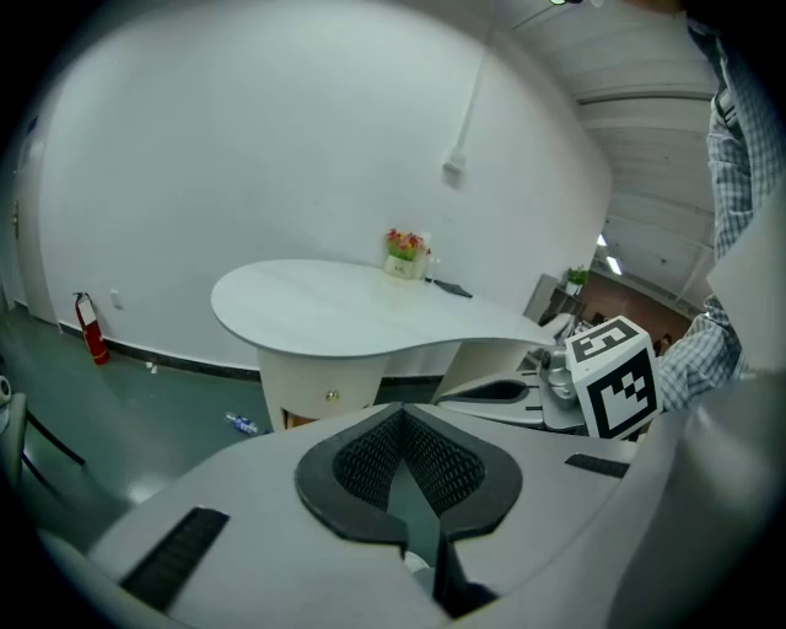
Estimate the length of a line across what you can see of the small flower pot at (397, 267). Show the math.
Actual size ~ 12.8 cm
Edge pixels: (385, 264), (415, 272)
Size in the image = sqrt((415 - 385)**2 + (272 - 264)**2) = 31 px
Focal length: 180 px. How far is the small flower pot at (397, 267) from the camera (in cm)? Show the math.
Depth = focal length * actual size / size in the image = 180 * 12.8 / 31 = 74.3 cm
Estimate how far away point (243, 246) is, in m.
0.590
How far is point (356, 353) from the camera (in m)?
0.258
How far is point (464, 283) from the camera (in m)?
0.974
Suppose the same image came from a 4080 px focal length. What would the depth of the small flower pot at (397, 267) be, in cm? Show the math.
Depth = focal length * actual size / size in the image = 4080 * 12.8 / 31 = 1684.6 cm
